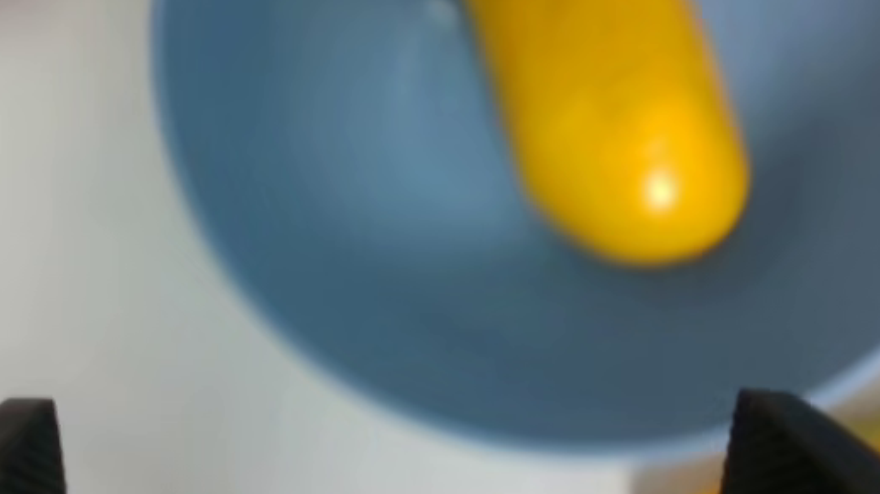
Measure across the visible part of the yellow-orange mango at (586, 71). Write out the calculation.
Physical span ≈ 5.2 cm
Opposite edges: (498, 100), (703, 35)
Apparent span = √((703 - 498)² + (100 - 35)²) = 215 px
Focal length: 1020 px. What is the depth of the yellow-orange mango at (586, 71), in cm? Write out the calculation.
Distance from the camera = focal length × physical span / apparent span = 1020 × 5.2 / 215 = 24.7 cm
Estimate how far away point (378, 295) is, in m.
0.27
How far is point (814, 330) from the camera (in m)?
0.22
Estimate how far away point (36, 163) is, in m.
0.38
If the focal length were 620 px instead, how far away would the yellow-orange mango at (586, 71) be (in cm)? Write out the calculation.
Distance from the camera = focal length × physical span / apparent span = 620 × 5.2 / 215 = 15.0 cm
